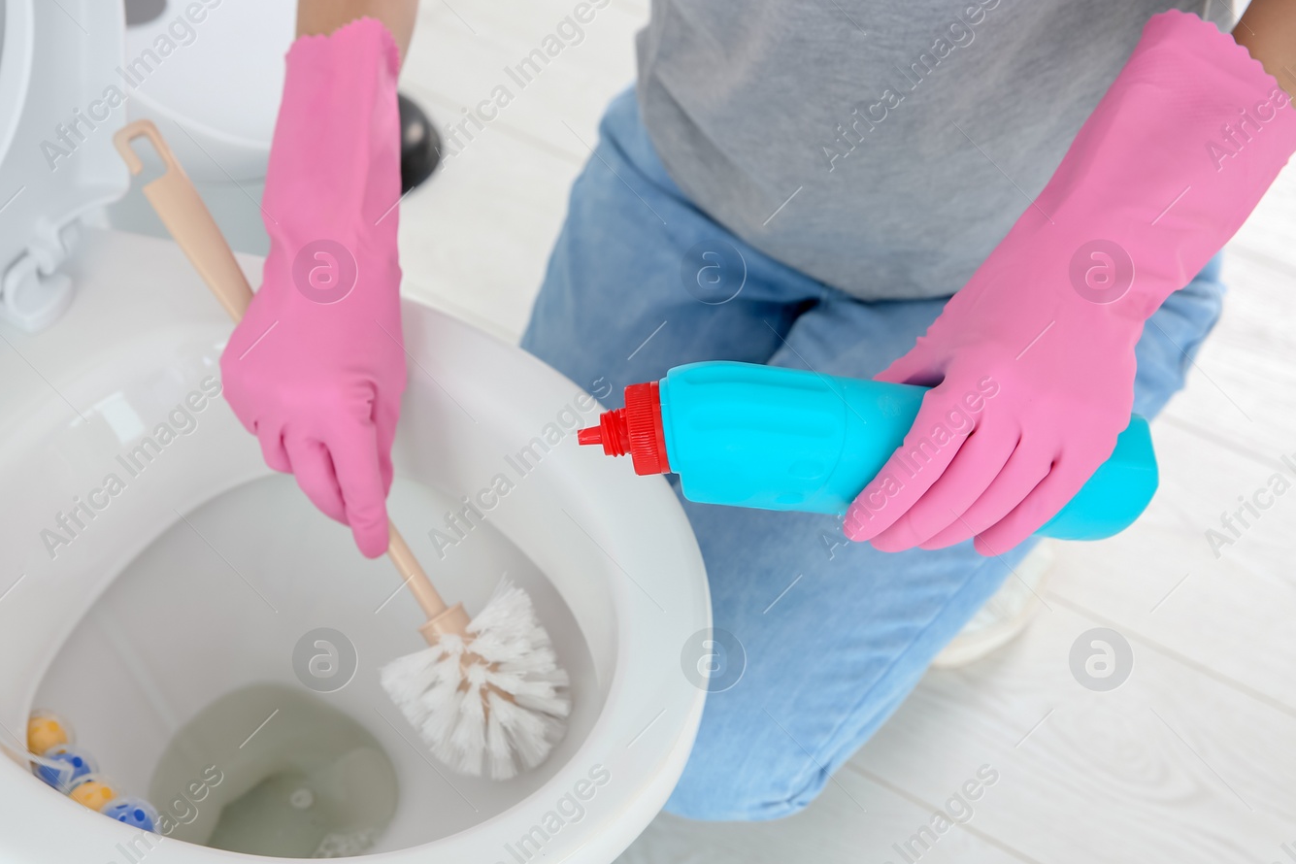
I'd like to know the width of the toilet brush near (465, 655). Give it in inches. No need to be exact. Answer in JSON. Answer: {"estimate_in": 3}
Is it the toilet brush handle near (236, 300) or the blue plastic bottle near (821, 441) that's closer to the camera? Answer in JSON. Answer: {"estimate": "blue plastic bottle"}
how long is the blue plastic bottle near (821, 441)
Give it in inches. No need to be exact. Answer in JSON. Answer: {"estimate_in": 9}
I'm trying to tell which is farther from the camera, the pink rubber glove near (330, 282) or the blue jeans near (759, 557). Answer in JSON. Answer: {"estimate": "blue jeans"}
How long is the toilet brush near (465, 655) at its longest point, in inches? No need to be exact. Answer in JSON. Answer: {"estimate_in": 14}
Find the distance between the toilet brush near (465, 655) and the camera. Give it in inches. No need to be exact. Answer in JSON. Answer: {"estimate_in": 30}
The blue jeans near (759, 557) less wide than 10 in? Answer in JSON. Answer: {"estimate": false}
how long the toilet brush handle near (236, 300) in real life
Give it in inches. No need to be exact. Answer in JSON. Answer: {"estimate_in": 11}
